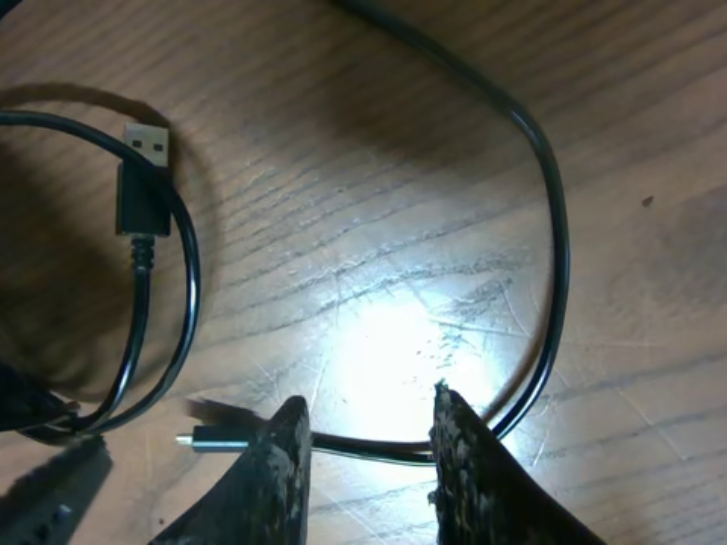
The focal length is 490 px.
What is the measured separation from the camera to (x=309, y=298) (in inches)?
6.42

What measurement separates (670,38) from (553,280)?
0.073m

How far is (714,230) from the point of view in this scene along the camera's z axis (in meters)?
0.144

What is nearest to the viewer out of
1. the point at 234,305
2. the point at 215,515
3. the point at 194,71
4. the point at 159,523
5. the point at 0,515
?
the point at 215,515

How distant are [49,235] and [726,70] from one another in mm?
211

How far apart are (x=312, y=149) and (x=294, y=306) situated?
0.052 metres

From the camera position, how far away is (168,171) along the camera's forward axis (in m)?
0.152

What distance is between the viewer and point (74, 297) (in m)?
0.171

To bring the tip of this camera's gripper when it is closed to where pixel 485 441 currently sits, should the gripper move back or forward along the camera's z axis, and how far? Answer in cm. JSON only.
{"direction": "back", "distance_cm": 2.0}

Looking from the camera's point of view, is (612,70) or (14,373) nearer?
(612,70)

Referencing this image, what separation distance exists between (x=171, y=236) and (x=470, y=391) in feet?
0.369

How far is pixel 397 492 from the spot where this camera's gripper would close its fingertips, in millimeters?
102

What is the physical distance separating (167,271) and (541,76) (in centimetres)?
13.1

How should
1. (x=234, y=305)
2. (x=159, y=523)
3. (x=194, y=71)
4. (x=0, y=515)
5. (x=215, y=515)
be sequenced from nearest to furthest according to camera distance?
(x=215, y=515), (x=0, y=515), (x=194, y=71), (x=234, y=305), (x=159, y=523)

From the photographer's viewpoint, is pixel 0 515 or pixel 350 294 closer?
pixel 0 515

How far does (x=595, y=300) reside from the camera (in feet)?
0.504

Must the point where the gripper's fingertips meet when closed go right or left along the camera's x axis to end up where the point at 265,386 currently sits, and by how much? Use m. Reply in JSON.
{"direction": "left", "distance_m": 0.034}

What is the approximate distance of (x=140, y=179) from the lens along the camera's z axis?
0.145 metres

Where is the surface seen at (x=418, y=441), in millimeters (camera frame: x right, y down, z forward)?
(20, 60, 176)

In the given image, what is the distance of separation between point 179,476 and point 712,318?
0.643ft

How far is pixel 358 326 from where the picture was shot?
164 mm

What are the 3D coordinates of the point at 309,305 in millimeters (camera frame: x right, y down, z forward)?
(-18, 11, 164)

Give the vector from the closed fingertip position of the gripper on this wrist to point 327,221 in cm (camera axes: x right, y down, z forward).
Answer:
(-1.0, -5.0, 5.9)

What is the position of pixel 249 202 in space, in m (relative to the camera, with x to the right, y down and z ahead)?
(-0.036, -0.022, 0.155)

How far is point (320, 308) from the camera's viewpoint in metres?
0.164

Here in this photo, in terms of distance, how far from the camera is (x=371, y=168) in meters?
0.148
